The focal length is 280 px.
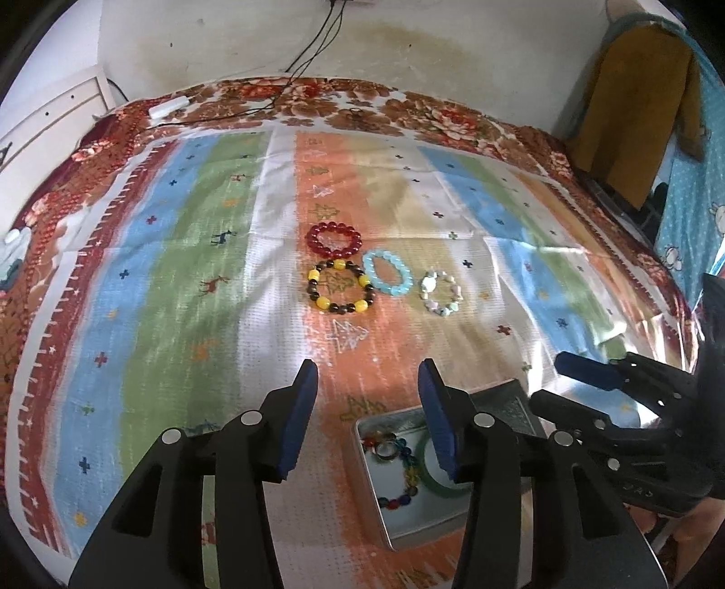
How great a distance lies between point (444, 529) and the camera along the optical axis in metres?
0.16

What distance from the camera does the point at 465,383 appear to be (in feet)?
0.86

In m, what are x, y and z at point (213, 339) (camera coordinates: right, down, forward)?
(-0.145, 0.038, 0.233)

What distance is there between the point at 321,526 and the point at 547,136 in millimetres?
1461

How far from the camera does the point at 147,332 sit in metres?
0.22

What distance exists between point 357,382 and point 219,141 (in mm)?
597

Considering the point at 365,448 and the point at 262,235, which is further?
the point at 262,235

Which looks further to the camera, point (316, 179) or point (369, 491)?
point (316, 179)

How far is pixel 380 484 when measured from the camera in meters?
0.19

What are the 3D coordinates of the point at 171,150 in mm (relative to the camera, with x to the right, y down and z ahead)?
(-445, -340, 450)

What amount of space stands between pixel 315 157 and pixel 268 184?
14.0 centimetres

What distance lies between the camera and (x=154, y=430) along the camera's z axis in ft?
0.54

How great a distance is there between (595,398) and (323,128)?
0.79 meters

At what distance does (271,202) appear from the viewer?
1.262 ft

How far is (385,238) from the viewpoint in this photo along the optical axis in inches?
14.97

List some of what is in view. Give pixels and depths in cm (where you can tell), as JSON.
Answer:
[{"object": "light blue bracelet", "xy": [388, 272]}, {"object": "multicolour bead bracelet", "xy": [409, 472]}, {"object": "red bracelet", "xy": [334, 239]}, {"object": "small metal ring", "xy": [385, 450]}, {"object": "pale stone bracelet", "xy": [441, 292]}, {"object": "striped cloth", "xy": [195, 281], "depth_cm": 27.0}]

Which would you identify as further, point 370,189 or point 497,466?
point 370,189

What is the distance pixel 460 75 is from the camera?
0.79 meters
